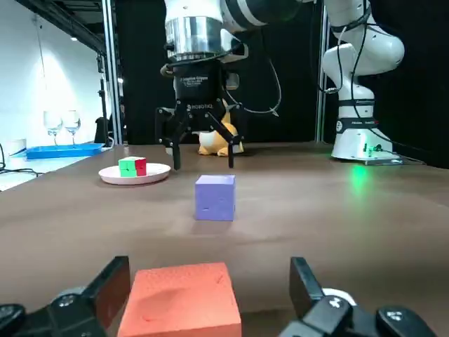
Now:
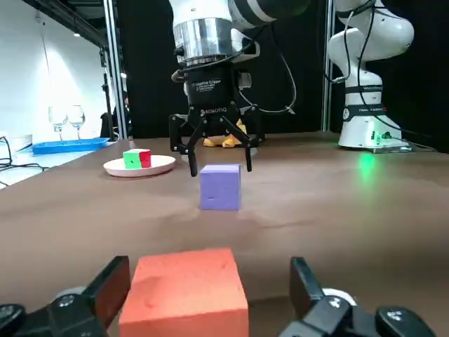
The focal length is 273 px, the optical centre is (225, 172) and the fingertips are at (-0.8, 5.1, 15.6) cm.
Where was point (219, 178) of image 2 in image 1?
[214, 189]
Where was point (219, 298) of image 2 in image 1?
[214, 313]
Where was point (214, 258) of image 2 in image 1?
[209, 272]
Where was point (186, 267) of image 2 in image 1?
[182, 281]
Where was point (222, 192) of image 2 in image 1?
[217, 203]
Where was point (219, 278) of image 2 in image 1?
[214, 293]
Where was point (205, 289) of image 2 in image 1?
[200, 304]
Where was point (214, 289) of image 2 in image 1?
[209, 304]
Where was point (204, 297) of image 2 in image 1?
[199, 312]
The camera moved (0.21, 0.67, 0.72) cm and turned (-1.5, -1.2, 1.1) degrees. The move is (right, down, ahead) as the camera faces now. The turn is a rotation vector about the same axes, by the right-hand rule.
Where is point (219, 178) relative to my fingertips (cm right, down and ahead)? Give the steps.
In image 1: (214, 189)
Lens distortion: small
With the camera's turn undone = (214, 189) rotated by (1.5, 1.2, -1.1) degrees = (220, 182)
Shift in y = 182 - 178 = 4 px, too small to triangulate
Depth ≈ 41.2 cm
Right of the camera = (x - centre x) × depth / focal length = (219 - 225) × 41.2 / 273 = -0.9 cm
Down from the camera = (y - centre y) × depth / focal length = (178 - 172) × 41.2 / 273 = 0.9 cm
Offset = (right, down, depth) - fingertips = (-0.9, 0.9, 41.2) - (-0.8, 5.1, 15.6) = (-0.1, -4.2, 25.6) cm
Is that point where the fingertips would close? no
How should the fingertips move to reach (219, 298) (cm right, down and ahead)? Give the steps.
In image 1: (214, 313)
Lens distortion: small
With the camera's turn undone = (214, 313) rotated by (1.5, 1.2, -1.1) degrees = (222, 304)
Shift in y = 304 - 298 = 6 px, too small to triangulate
Depth ≈ 13.8 cm
Right of the camera = (x - centre x) × depth / focal length = (219 - 225) × 13.8 / 273 = -0.3 cm
Down from the camera = (y - centre y) × depth / focal length = (298 - 172) × 13.8 / 273 = 6.4 cm
Offset = (right, down, depth) - fingertips = (-0.3, 6.4, 13.8) - (-0.8, 5.1, 15.6) = (0.5, 1.3, -1.8) cm
Is that point where the fingertips would close? maybe
